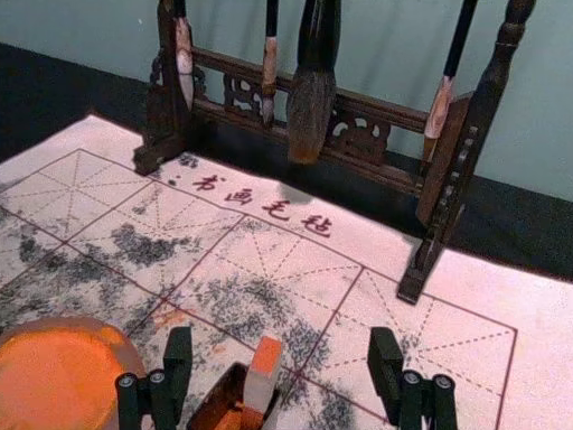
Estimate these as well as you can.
Out of the spot at (392, 40) and the spot at (232, 48), which one is the farther away? spot at (232, 48)
Estimate, in the real 3D scene, the distance from the spot at (303, 211) to the spot at (255, 418). I need it in centimeters. Leave out the unit. 19.4
Is the spot at (303, 211) or the spot at (37, 393) the nearer one? spot at (37, 393)
